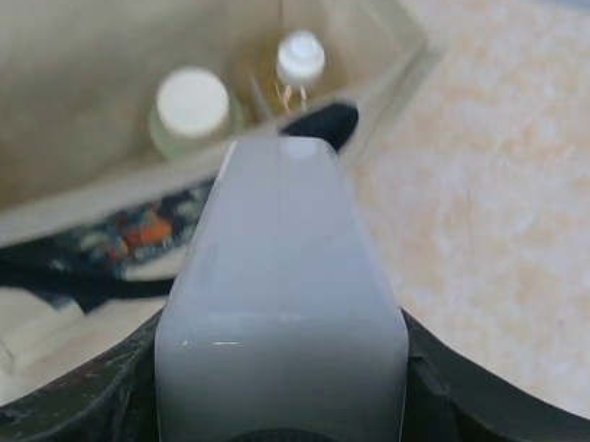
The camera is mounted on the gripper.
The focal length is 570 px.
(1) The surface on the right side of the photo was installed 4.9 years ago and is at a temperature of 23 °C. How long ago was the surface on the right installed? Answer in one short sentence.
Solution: It was installed 4.9 years ago.
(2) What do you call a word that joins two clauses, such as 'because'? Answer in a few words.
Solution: A conjunction
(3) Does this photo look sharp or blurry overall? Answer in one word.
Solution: Blurry
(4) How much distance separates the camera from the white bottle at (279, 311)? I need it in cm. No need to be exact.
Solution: approx. 10 cm
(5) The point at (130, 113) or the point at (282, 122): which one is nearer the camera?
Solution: the point at (282, 122)
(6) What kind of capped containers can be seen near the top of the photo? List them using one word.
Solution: Bottles
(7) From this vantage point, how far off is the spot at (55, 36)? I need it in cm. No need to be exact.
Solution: approx. 35 cm
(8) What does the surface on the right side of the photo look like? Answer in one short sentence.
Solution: It is pale with mottled beige and tan patches.
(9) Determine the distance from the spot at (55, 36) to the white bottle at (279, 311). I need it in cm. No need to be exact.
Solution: approx. 31 cm
